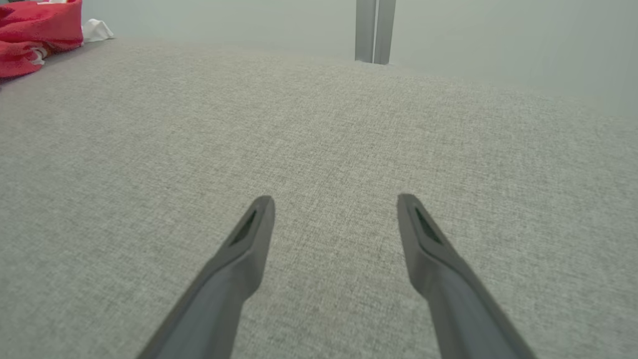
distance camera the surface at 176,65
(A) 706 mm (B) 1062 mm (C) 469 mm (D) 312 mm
(D) 312 mm
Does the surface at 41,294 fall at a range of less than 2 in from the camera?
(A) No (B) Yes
(A) No
